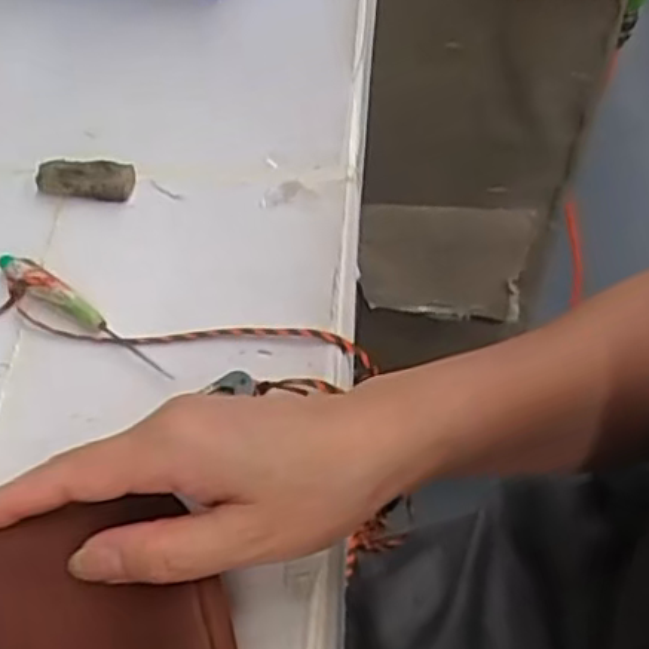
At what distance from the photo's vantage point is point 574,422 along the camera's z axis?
0.351 meters

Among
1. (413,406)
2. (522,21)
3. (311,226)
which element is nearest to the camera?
(413,406)

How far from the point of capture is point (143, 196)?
471 millimetres

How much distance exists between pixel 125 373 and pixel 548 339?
0.196 meters

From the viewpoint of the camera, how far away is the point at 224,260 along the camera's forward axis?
0.452m

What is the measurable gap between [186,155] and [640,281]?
10.39 inches

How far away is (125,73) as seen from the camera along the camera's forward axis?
21.08 inches

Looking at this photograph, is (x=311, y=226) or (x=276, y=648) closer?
(x=276, y=648)

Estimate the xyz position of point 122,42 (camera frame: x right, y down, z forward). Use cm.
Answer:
(-13.0, -18.1, 55.2)

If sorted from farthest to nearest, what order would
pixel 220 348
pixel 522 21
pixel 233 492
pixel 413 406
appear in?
pixel 522 21, pixel 220 348, pixel 413 406, pixel 233 492

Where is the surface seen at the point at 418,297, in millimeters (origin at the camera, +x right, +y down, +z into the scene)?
(112, -32, 1020)

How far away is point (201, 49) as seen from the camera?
0.548 m

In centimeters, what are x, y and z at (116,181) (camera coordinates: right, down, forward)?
(-11.3, -7.8, 46.8)

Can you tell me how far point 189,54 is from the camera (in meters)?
0.547

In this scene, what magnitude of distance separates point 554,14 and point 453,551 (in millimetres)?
505

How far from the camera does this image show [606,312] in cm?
39.7

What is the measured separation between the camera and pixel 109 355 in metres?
0.409

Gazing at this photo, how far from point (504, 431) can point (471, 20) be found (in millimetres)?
529

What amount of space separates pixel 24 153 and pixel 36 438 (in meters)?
0.192

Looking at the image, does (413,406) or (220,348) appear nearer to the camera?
(413,406)

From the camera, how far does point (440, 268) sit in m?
0.993

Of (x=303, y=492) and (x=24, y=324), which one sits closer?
(x=303, y=492)

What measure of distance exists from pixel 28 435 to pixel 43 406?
0.052 ft
